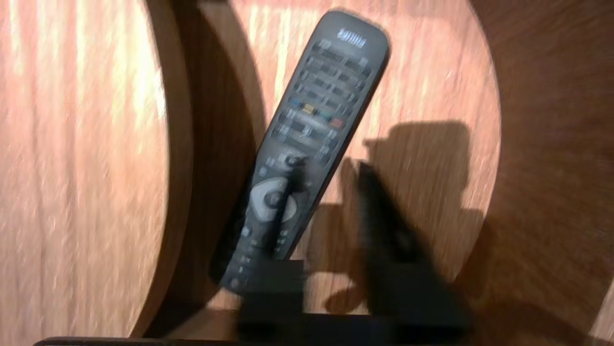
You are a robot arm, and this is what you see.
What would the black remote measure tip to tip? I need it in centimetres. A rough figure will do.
19 cm

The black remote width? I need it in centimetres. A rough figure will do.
5 cm

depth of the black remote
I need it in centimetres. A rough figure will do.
18 cm

